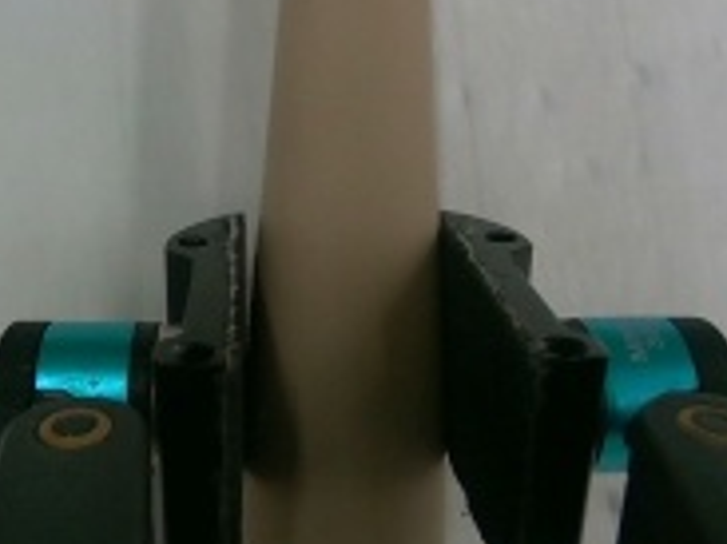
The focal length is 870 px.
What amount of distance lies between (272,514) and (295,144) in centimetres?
3.7

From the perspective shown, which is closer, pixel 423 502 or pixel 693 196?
pixel 423 502

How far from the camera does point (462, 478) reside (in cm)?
8.3

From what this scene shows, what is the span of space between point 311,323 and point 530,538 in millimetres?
28

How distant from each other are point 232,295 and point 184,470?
0.66 inches

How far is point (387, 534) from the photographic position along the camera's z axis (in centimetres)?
8.2

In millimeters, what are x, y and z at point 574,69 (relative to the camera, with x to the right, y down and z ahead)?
(29, -28, 125)

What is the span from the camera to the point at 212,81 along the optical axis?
0.378 ft

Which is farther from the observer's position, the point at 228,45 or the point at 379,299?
the point at 228,45

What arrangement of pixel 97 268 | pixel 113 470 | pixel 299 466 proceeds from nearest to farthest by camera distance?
pixel 113 470, pixel 299 466, pixel 97 268

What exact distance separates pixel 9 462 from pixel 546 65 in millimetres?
92

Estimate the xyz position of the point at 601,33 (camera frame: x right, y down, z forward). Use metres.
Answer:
(0.033, -0.034, 0.126)

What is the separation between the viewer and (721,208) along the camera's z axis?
0.411 feet

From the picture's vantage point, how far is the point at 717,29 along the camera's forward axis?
5.09 inches

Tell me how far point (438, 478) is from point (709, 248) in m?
0.059

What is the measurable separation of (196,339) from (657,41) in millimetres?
89

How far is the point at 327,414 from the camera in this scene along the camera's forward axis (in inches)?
3.25

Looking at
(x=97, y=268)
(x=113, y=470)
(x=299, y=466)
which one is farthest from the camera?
(x=97, y=268)

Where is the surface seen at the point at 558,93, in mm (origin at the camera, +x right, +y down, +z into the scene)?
(26, -25, 124)

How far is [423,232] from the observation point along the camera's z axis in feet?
0.292

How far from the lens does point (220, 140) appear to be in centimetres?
11.4

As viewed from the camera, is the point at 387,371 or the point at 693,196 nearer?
the point at 387,371

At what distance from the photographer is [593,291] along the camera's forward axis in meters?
0.120
